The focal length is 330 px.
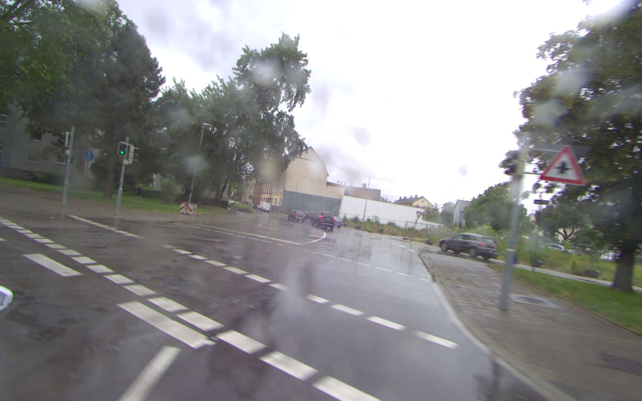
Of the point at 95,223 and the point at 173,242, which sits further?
the point at 95,223

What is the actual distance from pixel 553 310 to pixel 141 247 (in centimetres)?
922

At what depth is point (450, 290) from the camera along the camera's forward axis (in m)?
8.19

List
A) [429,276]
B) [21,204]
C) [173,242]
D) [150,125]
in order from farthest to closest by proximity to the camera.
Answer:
[150,125] → [21,204] → [429,276] → [173,242]

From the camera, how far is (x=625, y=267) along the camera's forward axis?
11.4 meters

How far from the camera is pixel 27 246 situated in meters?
6.41

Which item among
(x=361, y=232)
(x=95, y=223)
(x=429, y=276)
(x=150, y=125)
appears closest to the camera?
(x=429, y=276)

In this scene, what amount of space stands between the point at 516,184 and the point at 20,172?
186 ft

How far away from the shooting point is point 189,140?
34.7 meters

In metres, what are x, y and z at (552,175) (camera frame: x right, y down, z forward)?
(4.58, -0.65, 6.57)

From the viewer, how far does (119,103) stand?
18418 mm

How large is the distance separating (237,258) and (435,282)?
5.69m

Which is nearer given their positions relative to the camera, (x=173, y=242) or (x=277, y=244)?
(x=173, y=242)

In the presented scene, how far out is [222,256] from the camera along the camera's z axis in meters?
8.16

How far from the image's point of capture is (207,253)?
8.33 m

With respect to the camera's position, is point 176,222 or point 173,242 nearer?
point 173,242

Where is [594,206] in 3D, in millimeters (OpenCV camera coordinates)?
(9634, -121, 11707)

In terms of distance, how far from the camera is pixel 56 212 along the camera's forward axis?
13184mm

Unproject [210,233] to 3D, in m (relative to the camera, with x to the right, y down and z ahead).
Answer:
(-4.51, 0.93, 13.23)

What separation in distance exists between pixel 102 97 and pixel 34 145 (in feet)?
112

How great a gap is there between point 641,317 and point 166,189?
29.7 meters

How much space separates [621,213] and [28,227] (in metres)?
17.9

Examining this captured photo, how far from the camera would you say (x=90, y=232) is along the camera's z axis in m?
9.34
